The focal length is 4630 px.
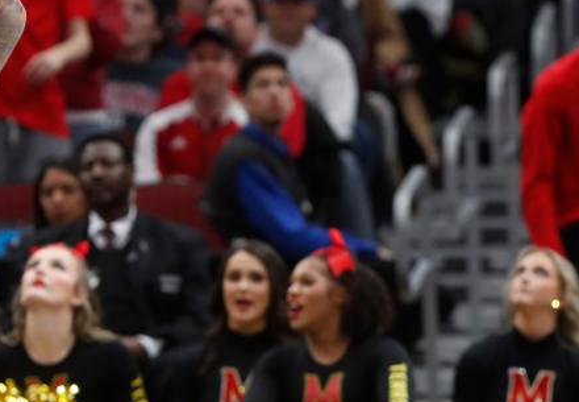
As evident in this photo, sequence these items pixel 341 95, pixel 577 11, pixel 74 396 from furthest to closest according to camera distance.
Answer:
pixel 577 11 > pixel 341 95 > pixel 74 396

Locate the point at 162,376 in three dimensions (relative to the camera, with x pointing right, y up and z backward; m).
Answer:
(-0.57, -0.78, -20.59)

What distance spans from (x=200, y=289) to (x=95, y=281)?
0.61m

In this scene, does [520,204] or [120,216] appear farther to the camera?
[520,204]

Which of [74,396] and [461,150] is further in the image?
[461,150]

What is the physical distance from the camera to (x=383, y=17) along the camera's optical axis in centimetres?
2773

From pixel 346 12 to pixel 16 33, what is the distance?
12758mm

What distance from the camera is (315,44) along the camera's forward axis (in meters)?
24.8

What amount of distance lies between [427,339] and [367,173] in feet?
6.32

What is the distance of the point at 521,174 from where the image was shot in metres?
23.5

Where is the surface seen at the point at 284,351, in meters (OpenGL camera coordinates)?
(-0.02, -0.65, -19.94)

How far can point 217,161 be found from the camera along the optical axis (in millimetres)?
21609

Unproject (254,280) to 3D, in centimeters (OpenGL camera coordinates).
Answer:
(-15, -35, -2043)

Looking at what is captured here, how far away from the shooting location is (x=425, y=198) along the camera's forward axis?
83.1 feet

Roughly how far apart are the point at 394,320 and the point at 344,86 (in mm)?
4189

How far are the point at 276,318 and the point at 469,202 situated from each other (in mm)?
4613

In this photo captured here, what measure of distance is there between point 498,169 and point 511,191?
0.57ft

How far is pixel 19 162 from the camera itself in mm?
23689

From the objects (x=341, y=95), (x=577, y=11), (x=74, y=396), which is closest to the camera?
(x=74, y=396)

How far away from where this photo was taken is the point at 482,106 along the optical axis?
28.8 metres

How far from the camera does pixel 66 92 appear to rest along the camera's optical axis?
2477cm

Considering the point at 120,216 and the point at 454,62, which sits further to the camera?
the point at 454,62

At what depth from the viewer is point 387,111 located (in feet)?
84.8
